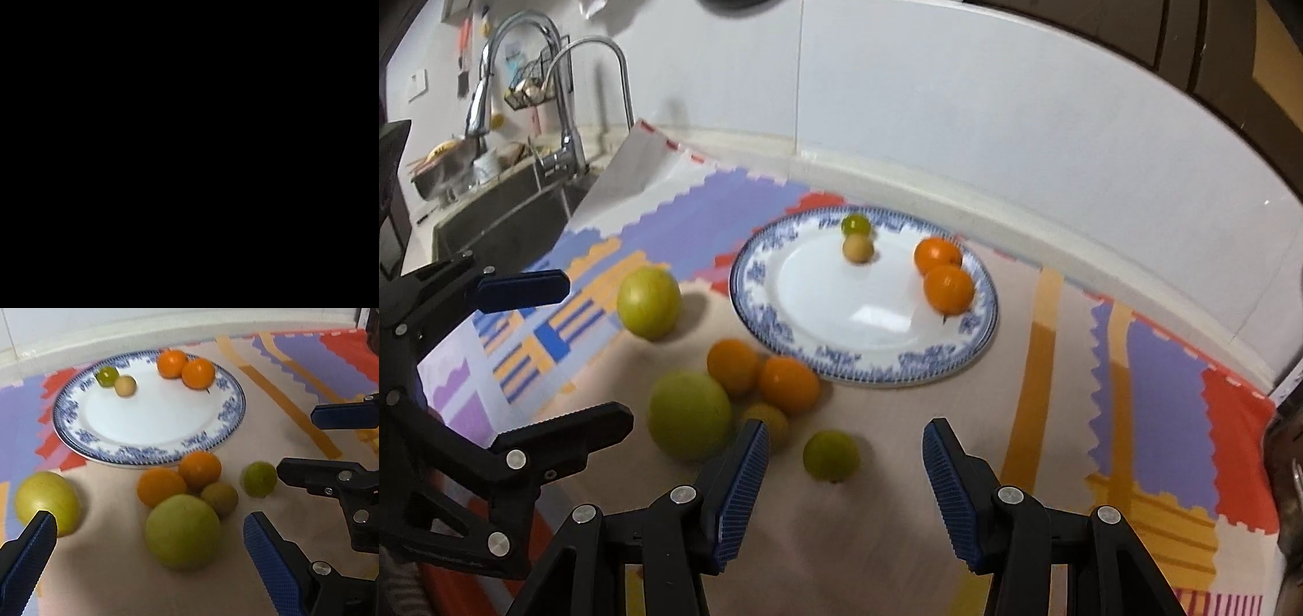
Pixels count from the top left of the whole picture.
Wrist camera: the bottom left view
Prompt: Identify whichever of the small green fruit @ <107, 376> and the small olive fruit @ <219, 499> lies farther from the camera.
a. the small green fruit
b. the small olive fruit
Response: a.

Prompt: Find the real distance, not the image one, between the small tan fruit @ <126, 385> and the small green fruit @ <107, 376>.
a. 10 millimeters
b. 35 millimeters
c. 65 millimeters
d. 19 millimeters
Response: b.

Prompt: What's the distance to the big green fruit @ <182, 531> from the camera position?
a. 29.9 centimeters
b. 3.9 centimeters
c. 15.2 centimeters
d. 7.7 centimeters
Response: c.

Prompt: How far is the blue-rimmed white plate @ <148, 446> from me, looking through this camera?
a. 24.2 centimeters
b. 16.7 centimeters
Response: a.

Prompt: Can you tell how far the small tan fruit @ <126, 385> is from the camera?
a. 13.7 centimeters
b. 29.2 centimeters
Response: b.

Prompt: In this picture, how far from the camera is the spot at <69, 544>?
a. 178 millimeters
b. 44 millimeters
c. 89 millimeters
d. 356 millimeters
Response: a.

